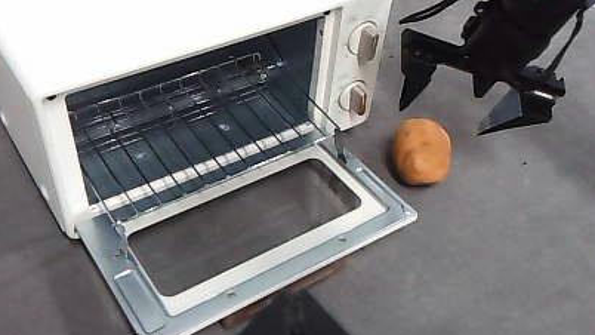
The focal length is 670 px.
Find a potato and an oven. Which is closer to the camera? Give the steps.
Potato: pixel (421, 148), depth ≈ 72.0 cm
Oven: pixel (163, 12), depth ≈ 58.9 cm
Depths: 58.9 < 72.0
Answer: oven
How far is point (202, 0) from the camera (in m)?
0.607
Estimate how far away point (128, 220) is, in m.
0.652
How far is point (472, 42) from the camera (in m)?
0.627
